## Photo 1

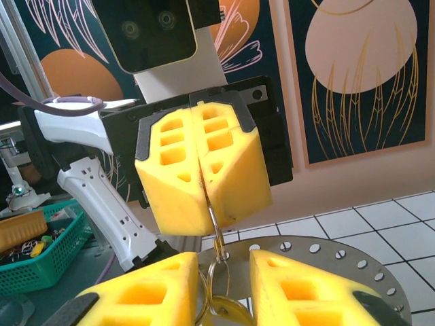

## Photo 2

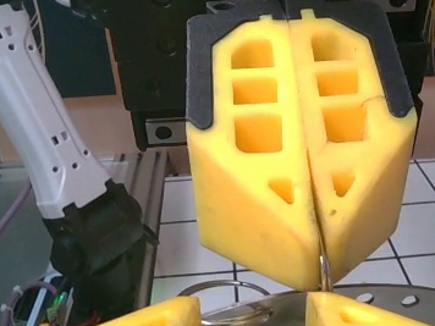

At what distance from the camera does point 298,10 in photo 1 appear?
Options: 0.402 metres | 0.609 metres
0.609 metres
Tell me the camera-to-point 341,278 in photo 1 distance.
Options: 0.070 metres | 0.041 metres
0.070 metres
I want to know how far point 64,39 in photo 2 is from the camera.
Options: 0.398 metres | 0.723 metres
0.723 metres
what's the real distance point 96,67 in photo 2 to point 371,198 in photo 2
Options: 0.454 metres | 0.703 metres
0.703 metres
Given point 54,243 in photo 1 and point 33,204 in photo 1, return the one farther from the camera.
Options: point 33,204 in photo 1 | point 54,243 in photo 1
point 33,204 in photo 1
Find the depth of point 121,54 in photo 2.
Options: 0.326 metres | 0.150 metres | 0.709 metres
0.150 metres
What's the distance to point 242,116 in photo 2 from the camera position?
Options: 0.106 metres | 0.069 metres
0.106 metres
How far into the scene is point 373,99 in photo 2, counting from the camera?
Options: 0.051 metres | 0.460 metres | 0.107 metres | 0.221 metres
0.107 metres
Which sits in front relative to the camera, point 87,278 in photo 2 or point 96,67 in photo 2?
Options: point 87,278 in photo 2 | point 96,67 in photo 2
point 87,278 in photo 2
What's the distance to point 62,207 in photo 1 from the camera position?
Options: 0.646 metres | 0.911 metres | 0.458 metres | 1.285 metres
0.911 metres
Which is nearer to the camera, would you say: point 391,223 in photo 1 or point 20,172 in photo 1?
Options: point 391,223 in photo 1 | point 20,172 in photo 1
point 391,223 in photo 1
